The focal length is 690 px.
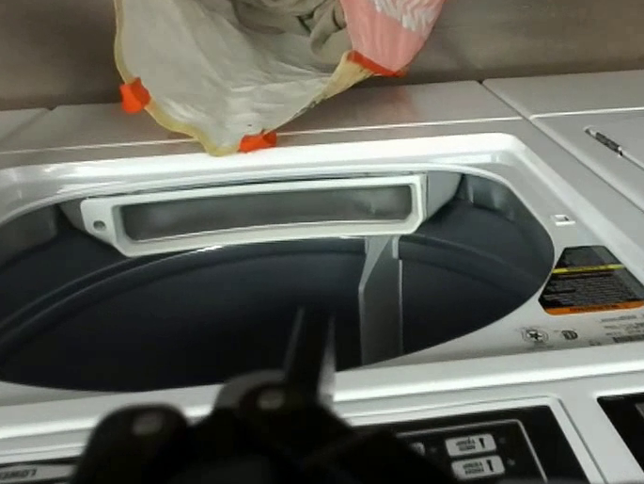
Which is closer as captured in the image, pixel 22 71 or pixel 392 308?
pixel 392 308

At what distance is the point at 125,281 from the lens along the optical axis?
92.7 centimetres

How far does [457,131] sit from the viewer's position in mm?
867

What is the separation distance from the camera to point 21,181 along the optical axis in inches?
32.39

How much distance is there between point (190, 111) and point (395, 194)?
0.897 feet

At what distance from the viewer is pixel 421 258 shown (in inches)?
36.32

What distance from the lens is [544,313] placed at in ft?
1.57

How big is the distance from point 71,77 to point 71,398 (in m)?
0.88

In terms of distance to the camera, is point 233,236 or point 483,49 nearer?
point 233,236

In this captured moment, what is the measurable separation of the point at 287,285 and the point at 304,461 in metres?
0.88

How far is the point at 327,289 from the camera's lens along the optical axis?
98.4cm

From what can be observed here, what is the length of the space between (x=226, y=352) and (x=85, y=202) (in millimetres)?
289

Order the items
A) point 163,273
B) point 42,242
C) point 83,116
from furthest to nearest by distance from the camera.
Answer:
point 83,116, point 163,273, point 42,242

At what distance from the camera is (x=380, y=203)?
0.90 metres

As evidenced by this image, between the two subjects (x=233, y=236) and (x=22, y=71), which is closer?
(x=233, y=236)

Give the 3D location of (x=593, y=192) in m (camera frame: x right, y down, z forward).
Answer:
(0.260, -0.047, 0.640)

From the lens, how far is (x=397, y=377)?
1.271ft

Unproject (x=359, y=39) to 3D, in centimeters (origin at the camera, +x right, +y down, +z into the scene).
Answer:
(4.4, -23.2, 79.5)

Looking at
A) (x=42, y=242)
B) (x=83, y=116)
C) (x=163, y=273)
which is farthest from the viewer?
(x=83, y=116)

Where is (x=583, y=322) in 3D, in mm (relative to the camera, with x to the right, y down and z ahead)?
(182, 56, 464)

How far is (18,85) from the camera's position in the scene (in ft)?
3.83

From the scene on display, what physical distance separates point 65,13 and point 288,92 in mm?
432

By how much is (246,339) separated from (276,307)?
63 millimetres
